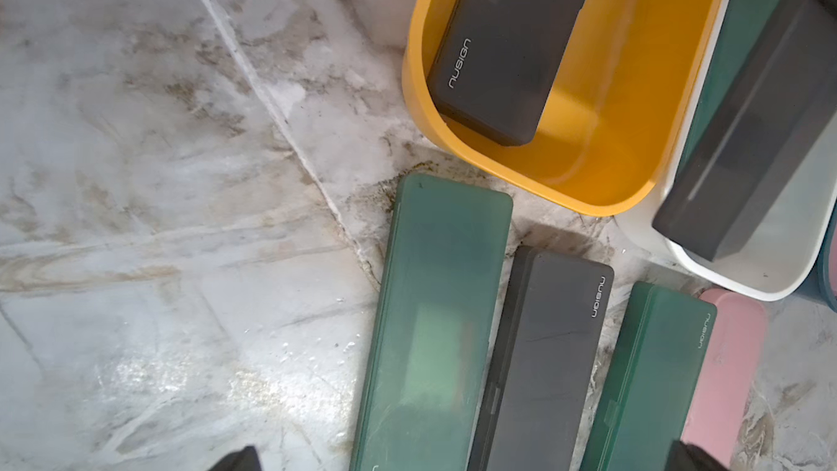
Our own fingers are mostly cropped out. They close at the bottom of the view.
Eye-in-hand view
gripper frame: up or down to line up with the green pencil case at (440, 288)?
Go down.
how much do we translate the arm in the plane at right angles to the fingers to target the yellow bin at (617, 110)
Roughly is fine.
Right 4 inches / up 1 inch.
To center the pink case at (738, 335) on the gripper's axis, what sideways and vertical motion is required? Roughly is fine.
Move the gripper 9 inches to the right and 6 inches down.
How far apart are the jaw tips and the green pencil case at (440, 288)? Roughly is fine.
Roughly 6 inches.
